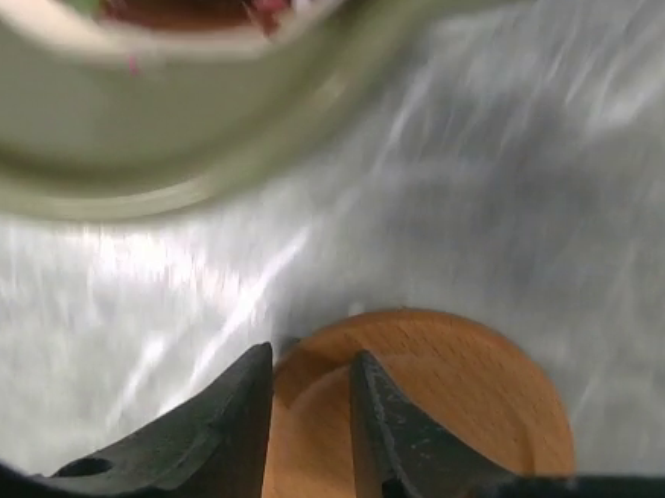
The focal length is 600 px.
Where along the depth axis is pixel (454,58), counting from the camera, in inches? 5.6 in
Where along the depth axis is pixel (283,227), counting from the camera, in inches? 6.0 in
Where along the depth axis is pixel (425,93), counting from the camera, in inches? 5.7 in
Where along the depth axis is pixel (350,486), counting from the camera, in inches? 6.4 in
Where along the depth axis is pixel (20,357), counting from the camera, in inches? 6.5 in
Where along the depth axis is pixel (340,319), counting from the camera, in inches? 6.1 in
